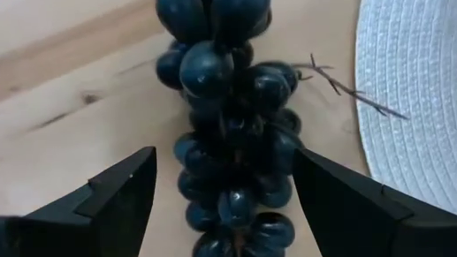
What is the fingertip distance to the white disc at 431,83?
12.3 centimeters
